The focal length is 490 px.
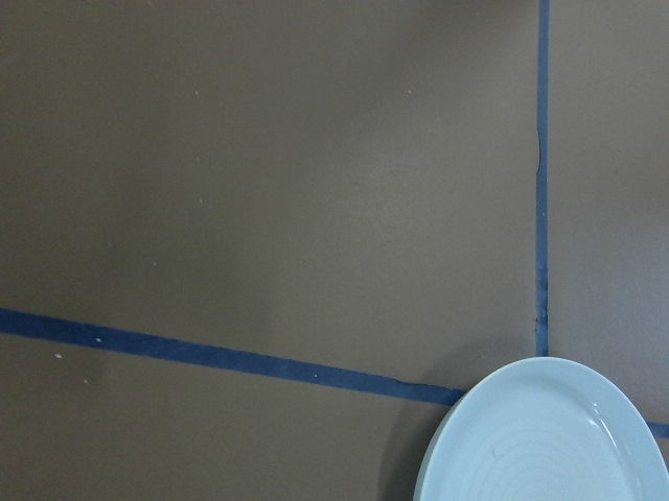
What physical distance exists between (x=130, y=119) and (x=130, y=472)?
0.163 metres

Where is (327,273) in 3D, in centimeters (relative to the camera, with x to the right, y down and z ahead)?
(-0.4, 1.1, 26.1)

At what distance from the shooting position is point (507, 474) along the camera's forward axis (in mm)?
273

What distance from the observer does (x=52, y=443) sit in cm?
19.8

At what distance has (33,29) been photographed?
0.757 ft

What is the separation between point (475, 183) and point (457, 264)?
5.8 cm

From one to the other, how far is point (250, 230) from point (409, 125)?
0.409ft

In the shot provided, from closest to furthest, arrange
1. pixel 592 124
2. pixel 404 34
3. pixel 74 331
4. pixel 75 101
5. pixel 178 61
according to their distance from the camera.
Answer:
pixel 74 331 → pixel 75 101 → pixel 178 61 → pixel 404 34 → pixel 592 124

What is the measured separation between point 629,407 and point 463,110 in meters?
0.216

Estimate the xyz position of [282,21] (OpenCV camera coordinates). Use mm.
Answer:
(-31, -136, 285)

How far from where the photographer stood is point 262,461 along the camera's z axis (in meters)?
0.227

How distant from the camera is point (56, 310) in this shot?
0.209 m

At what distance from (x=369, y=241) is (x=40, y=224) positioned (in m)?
0.162

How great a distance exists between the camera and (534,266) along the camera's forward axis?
0.318 metres

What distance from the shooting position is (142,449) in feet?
0.689

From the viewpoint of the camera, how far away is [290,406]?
0.238 m

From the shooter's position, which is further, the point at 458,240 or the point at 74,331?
the point at 458,240

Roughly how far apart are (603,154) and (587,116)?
0.032 metres

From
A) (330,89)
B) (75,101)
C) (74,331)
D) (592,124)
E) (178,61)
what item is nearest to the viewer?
(74,331)

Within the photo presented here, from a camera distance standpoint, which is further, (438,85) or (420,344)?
(438,85)

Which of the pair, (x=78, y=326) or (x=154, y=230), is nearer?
(x=78, y=326)

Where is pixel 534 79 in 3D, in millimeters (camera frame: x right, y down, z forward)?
(147, -128, 357)

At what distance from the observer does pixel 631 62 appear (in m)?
0.409
